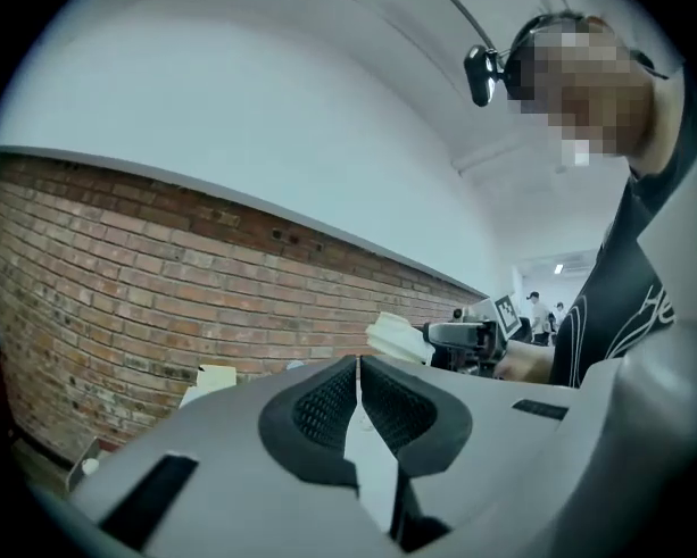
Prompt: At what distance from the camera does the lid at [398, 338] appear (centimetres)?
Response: Close to 18.0 cm.

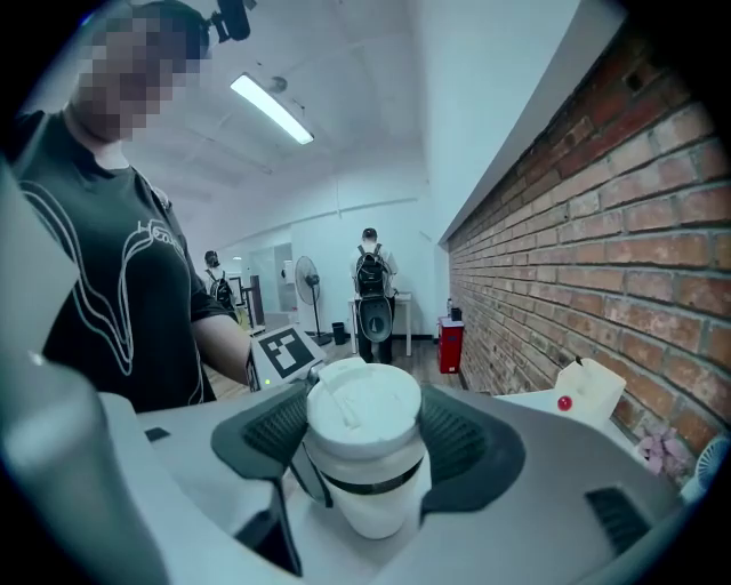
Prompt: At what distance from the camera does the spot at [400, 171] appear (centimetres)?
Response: Close to 219.4 cm.

